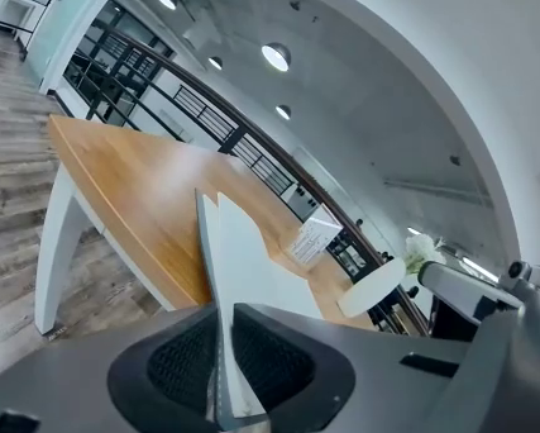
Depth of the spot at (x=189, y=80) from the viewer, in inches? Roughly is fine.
43 inches, roughly.
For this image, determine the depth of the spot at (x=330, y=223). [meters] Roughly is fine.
Maybe 0.48 meters.
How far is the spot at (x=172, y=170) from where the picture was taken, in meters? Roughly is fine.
Depth: 0.29 meters.
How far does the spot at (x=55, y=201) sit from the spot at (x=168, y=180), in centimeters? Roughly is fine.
I get 18 centimeters.
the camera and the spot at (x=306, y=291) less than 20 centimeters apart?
no
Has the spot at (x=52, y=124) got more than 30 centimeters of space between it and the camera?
no
